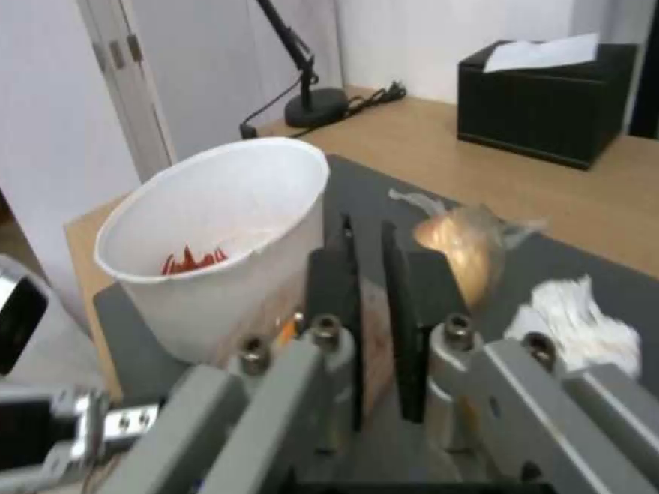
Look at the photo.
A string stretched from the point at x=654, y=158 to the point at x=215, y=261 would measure 57 centimetres.
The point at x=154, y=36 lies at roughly 91 centimetres from the camera.
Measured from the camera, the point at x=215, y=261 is 45 centimetres away.
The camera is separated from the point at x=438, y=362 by 9 centimetres.
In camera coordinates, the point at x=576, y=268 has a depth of 35 centimetres.
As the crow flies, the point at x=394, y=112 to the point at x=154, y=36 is 62 centimetres.
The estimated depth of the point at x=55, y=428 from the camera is 20 centimetres.
